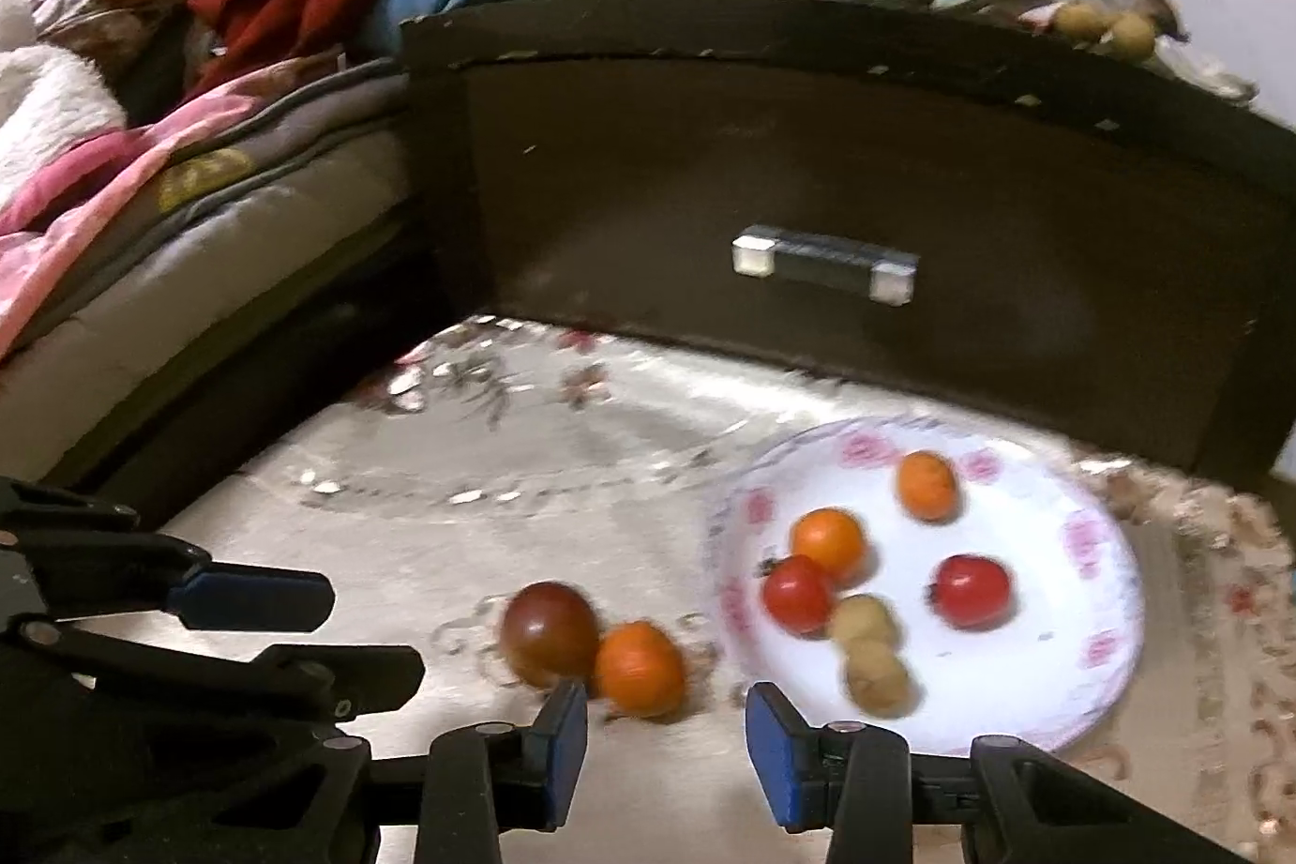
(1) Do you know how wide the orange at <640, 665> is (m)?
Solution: 0.033 meters
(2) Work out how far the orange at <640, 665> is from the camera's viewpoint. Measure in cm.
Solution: 24.2 centimeters
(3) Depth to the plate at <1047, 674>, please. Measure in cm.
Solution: 24.0 centimeters
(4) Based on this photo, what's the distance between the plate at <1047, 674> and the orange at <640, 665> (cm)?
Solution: 15.8 centimeters
